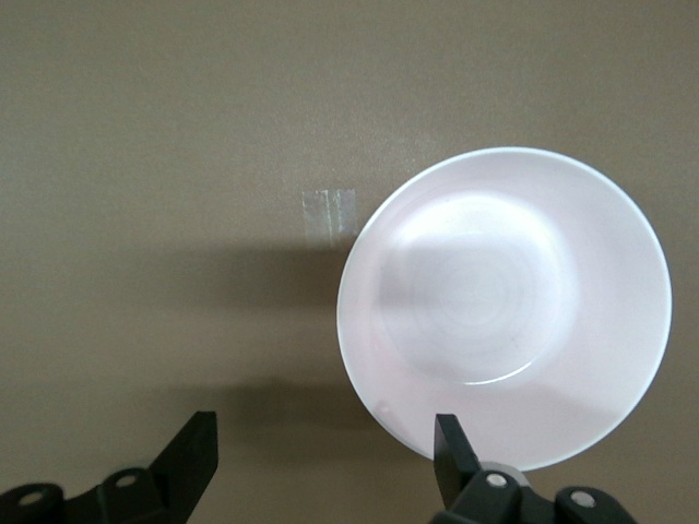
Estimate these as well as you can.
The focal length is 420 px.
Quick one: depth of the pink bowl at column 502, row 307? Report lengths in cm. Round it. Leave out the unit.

19

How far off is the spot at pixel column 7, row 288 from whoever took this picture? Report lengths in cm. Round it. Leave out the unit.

19

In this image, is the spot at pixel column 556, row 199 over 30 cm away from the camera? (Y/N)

N.

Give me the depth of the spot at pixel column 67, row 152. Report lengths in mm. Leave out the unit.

186

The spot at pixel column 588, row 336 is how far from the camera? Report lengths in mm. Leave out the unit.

175

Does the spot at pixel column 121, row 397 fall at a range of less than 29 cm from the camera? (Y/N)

Y.

